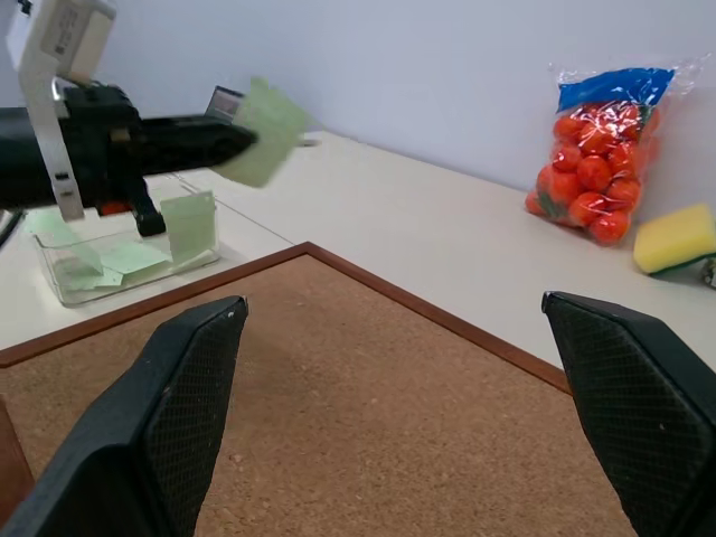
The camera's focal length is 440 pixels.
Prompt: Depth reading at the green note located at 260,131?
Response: 28.6 cm

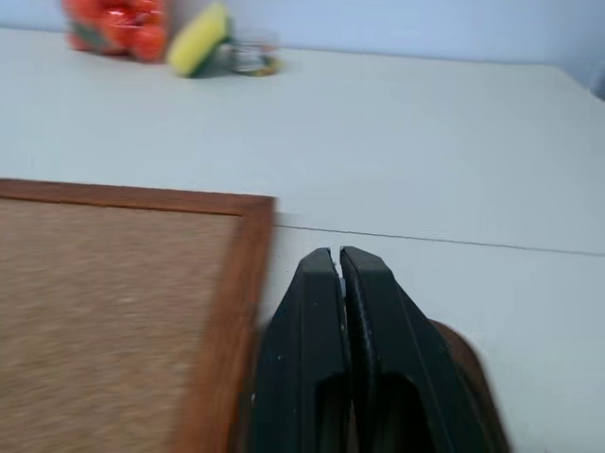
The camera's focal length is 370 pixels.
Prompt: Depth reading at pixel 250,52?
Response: 41.4 cm

